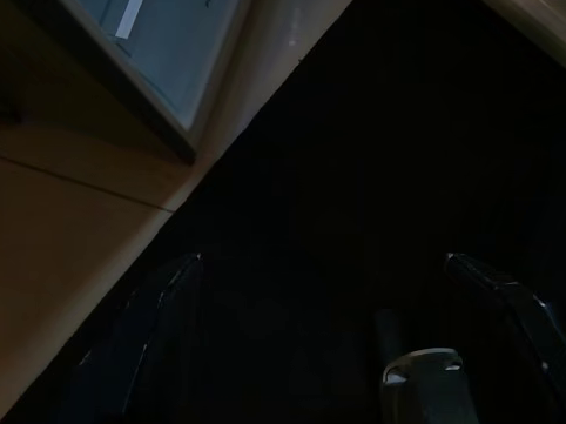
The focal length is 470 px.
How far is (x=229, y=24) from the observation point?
0.607 metres

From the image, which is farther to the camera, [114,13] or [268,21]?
[268,21]

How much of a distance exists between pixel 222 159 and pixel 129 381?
1.986ft

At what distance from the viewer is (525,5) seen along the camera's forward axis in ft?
1.909

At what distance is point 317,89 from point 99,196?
34.8 cm

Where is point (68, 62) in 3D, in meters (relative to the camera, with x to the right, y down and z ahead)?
(-0.161, -0.112, 0.353)

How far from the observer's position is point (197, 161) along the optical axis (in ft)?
2.171

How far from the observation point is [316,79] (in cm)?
66.7

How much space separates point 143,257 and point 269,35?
366 millimetres

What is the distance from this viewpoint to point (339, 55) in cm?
67.0

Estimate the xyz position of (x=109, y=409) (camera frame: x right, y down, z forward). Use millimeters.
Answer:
(-23, 26, 62)

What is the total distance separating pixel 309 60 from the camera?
26.47 inches

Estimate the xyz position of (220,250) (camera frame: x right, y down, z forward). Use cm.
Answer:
(-8.4, 5.3, 64.1)

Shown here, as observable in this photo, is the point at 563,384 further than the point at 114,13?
No

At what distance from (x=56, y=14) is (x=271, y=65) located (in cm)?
40.8

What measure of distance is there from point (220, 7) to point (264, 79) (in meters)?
0.122

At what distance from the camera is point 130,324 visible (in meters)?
0.075

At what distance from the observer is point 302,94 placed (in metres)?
0.665

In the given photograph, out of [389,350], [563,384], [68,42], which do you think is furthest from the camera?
[389,350]

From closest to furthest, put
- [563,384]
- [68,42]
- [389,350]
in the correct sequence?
[563,384]
[68,42]
[389,350]

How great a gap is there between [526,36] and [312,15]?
0.306 meters

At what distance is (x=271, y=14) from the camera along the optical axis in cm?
68.8

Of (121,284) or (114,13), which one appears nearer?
(114,13)
